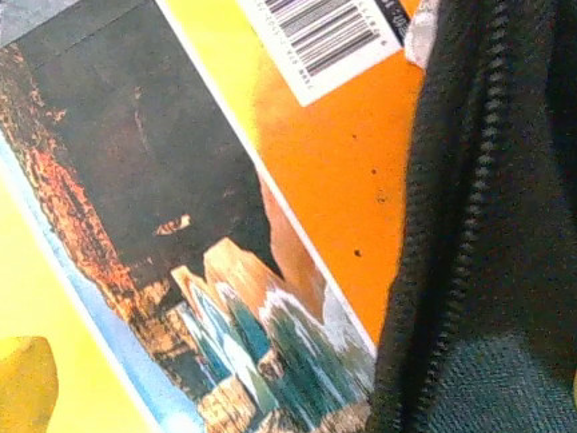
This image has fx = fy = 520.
Before approaching the barcode at <307, 0>, the arm must first move 0.2 cm to the left and 5.4 cm up.
Moving straight along its axis, the tool tip reaches the level of the barcode at <307, 0> after 5.8 cm.
